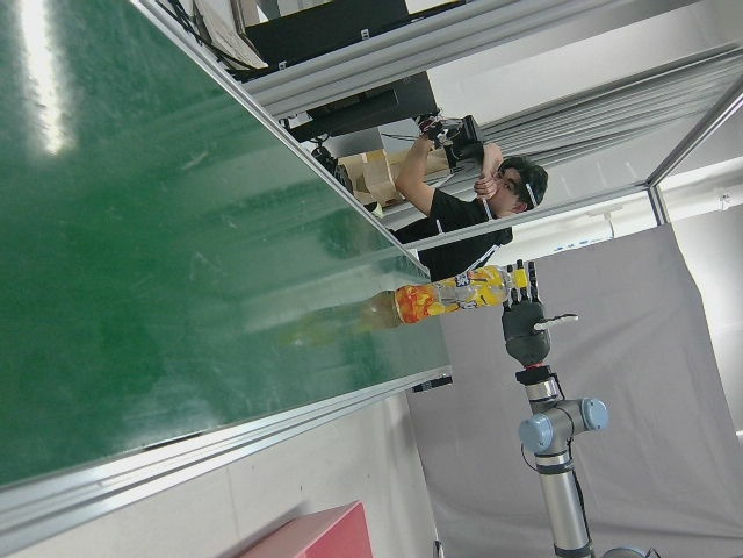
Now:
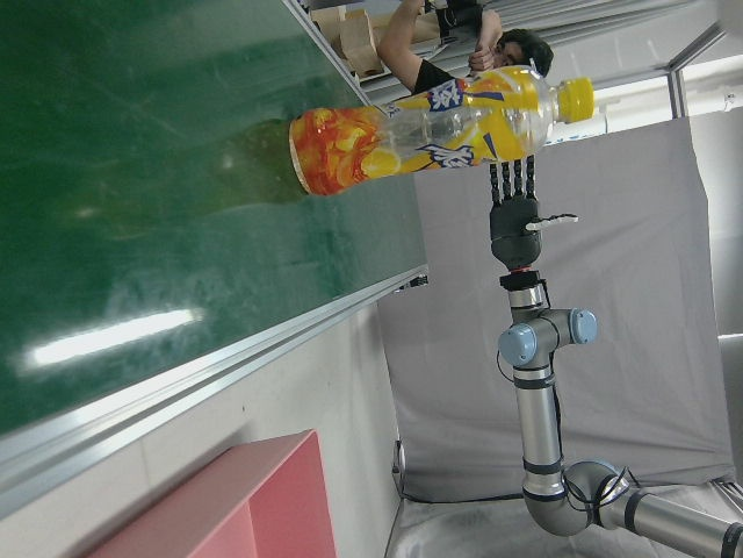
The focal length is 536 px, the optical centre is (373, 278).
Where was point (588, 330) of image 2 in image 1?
[599, 417]
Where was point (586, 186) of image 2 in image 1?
[588, 288]
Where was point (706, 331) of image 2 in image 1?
[720, 415]
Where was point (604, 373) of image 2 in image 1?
[628, 463]
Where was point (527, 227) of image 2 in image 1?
[535, 327]
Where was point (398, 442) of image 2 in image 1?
[437, 542]
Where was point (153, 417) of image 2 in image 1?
[289, 432]
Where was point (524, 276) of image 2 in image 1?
[537, 371]
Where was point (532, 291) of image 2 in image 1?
[546, 384]
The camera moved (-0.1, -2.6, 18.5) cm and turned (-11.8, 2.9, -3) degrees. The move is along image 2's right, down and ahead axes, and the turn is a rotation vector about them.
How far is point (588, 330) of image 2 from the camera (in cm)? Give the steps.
In image 1: (599, 417)
Lens distortion: small
Corrected for the turn = (599, 417) rotated by (11.8, -2.9, 3) degrees = (557, 312)
Shift in x = 557 - 588 = -31 px
Pixels from centre = 557 - 373 = 184 px
Depth = (focal length * move right - pixels from centre * move ahead) / shift = (536 * (-0.1) - 184 * 18.5) / (-31) = (-53.6 - 3404) / (-31) = -3457.6 / (-31) = 111.5 cm
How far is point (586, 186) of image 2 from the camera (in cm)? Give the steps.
In image 1: (588, 288)
Lens distortion: small
Corrected for the turn = (588, 288) rotated by (11.8, -2.9, 3) degrees = (562, 188)
Shift in x = 562 - 586 = -24 px
Pixels from centre = 562 - 373 = 189 px
Depth = (focal length * move right - pixels from centre * move ahead) / shift = (536 * (-0.1) - 189 * 18.5) / (-24) = (-53.6 - 3496.5) / (-24) = -3550.1 / (-24) = 147.9 cm
